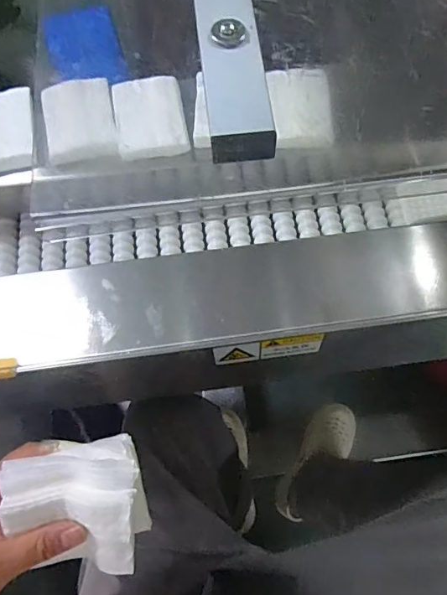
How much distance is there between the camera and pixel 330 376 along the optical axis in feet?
3.77

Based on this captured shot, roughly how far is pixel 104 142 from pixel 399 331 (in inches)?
33.89

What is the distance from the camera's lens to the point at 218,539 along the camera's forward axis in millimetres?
575

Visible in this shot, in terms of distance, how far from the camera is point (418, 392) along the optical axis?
1.17 m

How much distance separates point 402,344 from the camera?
1.11 m

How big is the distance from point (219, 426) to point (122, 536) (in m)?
0.33

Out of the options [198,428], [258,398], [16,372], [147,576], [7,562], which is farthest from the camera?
[258,398]

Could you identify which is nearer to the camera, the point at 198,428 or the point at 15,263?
the point at 15,263

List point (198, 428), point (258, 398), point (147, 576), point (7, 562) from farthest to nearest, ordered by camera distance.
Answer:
point (258, 398) → point (198, 428) → point (147, 576) → point (7, 562)

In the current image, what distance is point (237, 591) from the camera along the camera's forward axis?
50.0 centimetres

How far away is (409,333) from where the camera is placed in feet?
3.62

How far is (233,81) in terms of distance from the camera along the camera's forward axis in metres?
0.23

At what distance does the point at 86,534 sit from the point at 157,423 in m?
0.22

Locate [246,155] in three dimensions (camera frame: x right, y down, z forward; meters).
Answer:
(0.011, -0.065, 0.216)

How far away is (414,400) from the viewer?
46.25 inches

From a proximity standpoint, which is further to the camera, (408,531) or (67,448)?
(408,531)

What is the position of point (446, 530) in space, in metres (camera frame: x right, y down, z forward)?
(0.274, 0.287, 0.553)

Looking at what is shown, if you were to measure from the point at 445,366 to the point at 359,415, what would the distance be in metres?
0.25

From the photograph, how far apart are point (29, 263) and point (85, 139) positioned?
153 mm

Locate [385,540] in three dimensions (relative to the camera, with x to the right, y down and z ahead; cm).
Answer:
(19.9, 29.9, 55.7)

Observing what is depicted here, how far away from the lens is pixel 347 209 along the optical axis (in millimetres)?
556

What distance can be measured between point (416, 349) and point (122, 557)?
0.92 meters

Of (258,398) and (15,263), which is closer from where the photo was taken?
(15,263)
